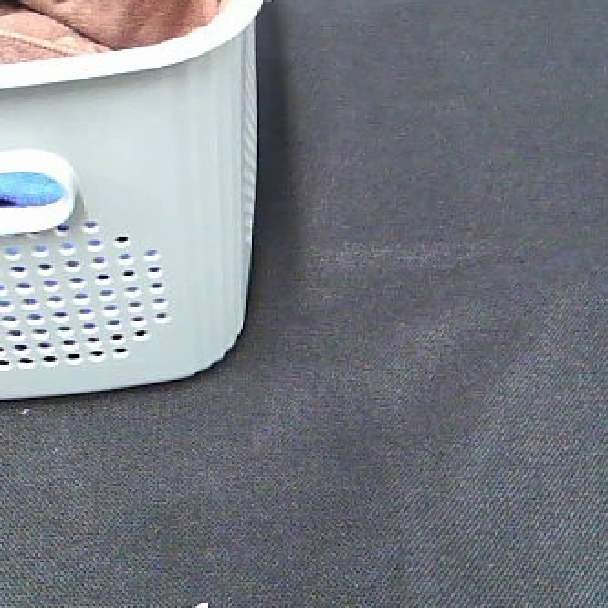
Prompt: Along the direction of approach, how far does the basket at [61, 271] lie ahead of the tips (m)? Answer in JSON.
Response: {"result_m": 0.230}

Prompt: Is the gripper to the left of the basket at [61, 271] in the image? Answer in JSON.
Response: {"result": false}

